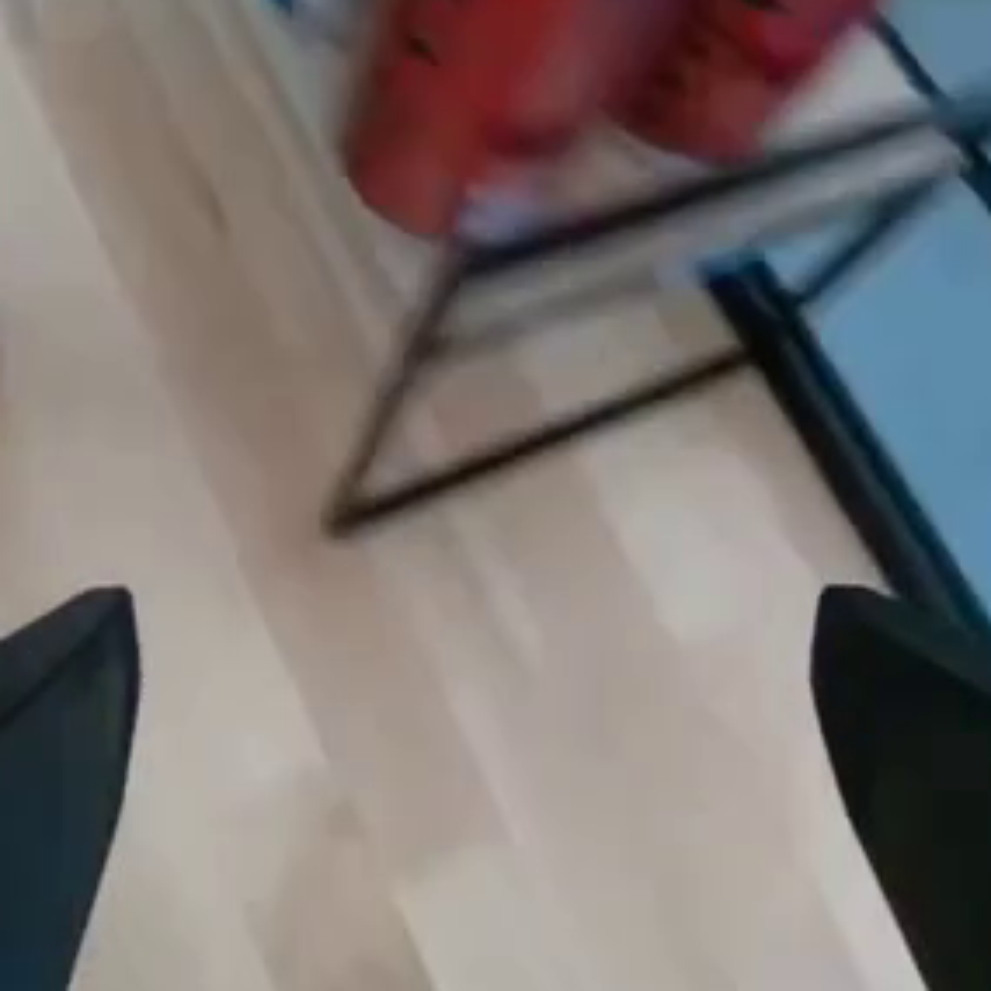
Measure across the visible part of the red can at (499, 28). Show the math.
Actual size ≈ 5.8 cm
Edge pixels: (378, 9), (646, 51)
Apparent size = √((646 − 378)² + (51 − 9)²) = 271 px
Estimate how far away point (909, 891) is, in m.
0.094
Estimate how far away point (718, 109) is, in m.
0.293
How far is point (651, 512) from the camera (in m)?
0.452
